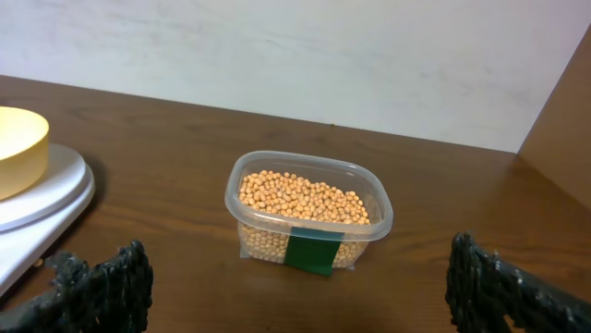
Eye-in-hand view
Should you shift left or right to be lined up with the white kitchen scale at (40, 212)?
From what I can see, left.
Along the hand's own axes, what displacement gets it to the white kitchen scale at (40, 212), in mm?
Shift 225 mm to the left, 76 mm down and 148 mm forward.
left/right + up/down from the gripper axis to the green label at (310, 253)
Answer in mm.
In the end effector's frame, pointing the fingers straight at the green label at (310, 253) calls for a shift of 16 mm to the right and 118 mm down.
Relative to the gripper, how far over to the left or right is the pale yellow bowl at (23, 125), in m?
Around 0.270 m to the left.
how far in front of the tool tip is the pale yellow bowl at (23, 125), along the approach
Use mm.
Roughly 212 mm.
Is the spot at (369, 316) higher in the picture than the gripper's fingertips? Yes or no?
No.
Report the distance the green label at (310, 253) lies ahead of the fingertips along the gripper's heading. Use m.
The green label at (310, 253): 0.145 m.
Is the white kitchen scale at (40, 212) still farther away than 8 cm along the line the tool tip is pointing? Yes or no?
Yes
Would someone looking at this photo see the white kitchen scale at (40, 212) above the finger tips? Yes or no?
Yes.
